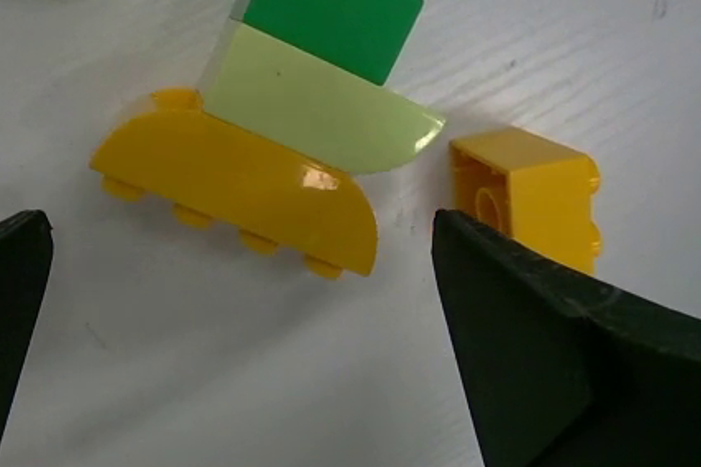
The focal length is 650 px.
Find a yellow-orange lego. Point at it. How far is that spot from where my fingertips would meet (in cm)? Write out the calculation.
Where the fingertips would meet: pixel (236, 225), depth ≈ 14.9 cm
Yellow-orange lego: pixel (526, 185), depth ≈ 14.2 cm
Ahead = object depth - fingertip depth = 14.2 - 14.9 = -0.7 cm
Right of the fingertips ≈ 6.4 cm
Down from the fingertips ≈ -0.9 cm
Total distance = sqrt(ahead^2 + right^2 + down^2) = sqrt((-0.7)^2 + 6.4^2 + (-0.9)^2) = 6.5 cm
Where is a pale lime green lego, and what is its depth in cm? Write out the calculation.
Position in the image: (263, 86)
Opposite edges: (300, 151), (337, 68)
Apparent size = sqrt((337 - 300)^2 + (151 - 68)^2) = 91 px
Actual size ≈ 1.8 cm
Distance = focal length * actual size / apparent size = 650 * 1.8 / 91 = 12.9 cm
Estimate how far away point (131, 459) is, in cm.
17.9
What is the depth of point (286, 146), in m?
0.130
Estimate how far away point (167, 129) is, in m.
0.127
